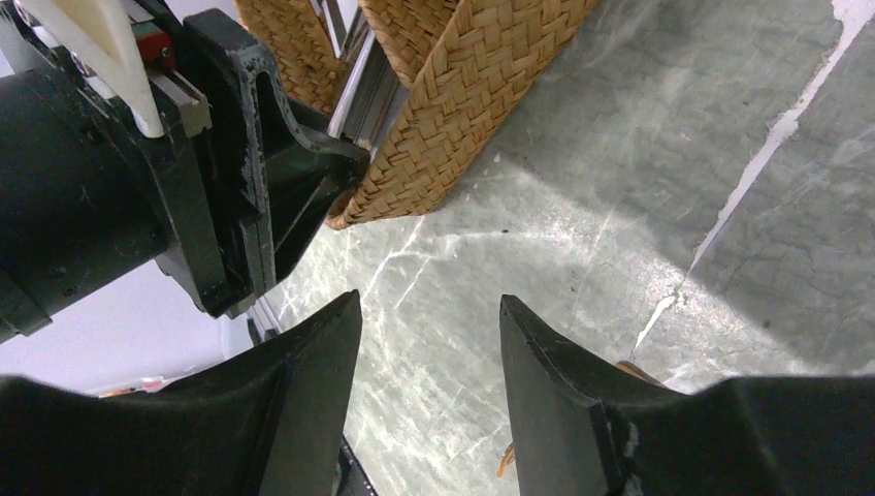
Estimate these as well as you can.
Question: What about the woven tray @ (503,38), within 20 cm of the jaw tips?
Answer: Yes

